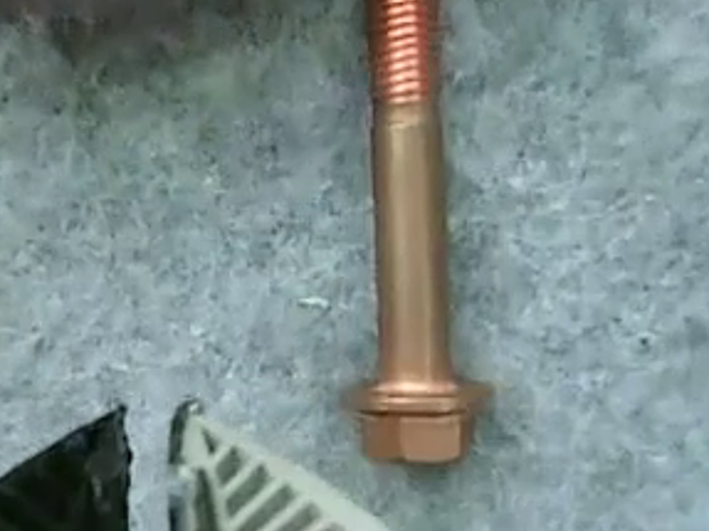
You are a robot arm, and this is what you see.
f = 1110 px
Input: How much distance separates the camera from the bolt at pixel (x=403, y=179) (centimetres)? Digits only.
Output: 15.5
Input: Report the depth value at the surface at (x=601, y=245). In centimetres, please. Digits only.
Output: 16.2
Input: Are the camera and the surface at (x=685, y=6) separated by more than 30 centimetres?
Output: no
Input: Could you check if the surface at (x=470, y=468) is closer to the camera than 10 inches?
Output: yes
